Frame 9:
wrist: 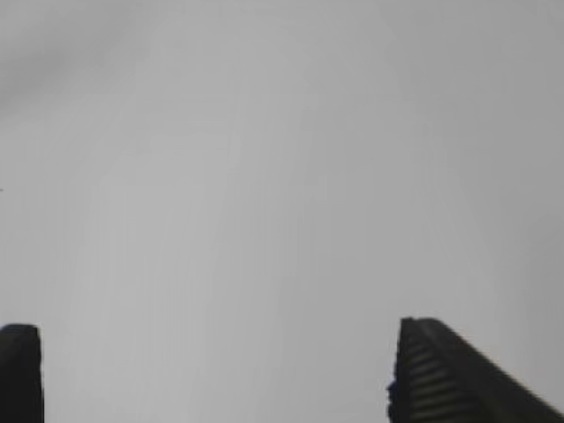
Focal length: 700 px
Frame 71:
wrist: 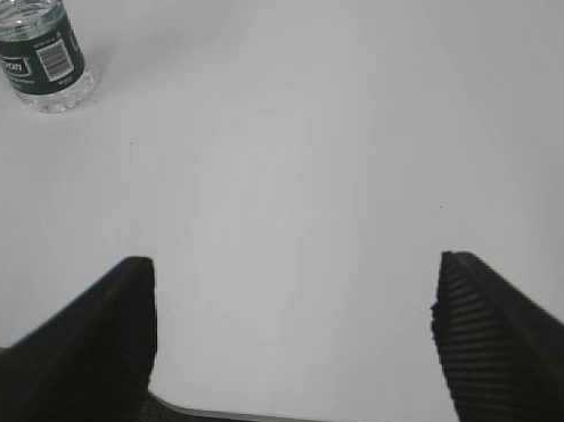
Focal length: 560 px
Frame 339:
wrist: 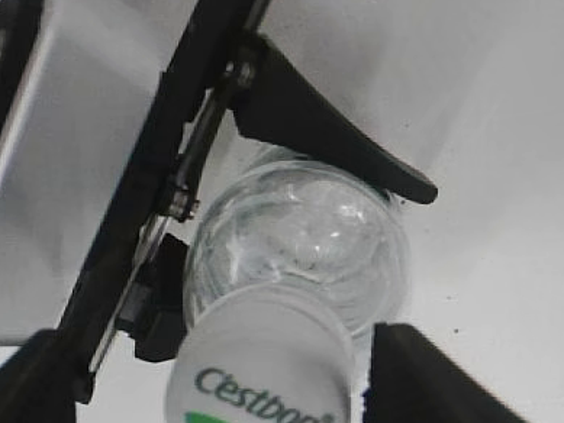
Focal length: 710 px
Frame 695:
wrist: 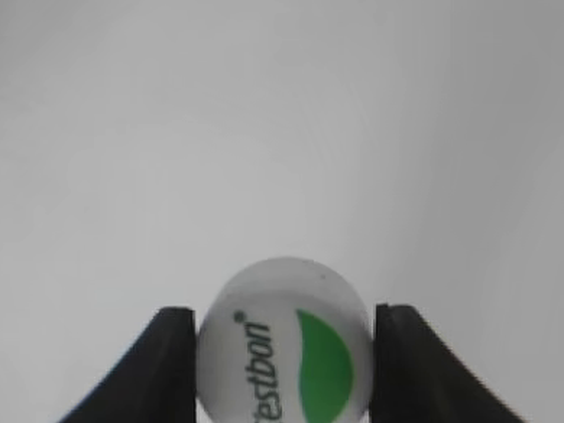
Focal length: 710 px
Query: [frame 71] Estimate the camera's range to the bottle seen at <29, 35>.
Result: 38 centimetres.
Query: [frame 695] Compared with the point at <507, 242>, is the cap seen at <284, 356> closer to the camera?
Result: Yes.
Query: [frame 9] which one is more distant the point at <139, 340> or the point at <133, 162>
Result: The point at <133, 162>.
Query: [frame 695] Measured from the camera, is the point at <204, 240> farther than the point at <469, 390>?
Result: Yes.
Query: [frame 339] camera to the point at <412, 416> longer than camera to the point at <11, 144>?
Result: No.
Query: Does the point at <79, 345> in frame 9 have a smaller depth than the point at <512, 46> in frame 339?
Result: No.
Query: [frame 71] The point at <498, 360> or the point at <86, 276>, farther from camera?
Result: The point at <86, 276>.
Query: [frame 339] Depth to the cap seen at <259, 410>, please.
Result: 12 centimetres.
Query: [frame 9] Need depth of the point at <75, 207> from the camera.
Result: 42 centimetres.
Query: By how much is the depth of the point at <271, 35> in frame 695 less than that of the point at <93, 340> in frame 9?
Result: 11 centimetres.
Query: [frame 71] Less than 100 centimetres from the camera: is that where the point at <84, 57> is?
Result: Yes.
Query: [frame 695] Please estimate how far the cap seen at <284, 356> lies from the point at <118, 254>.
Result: 18 centimetres.
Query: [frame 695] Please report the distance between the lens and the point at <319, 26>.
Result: 25 centimetres.
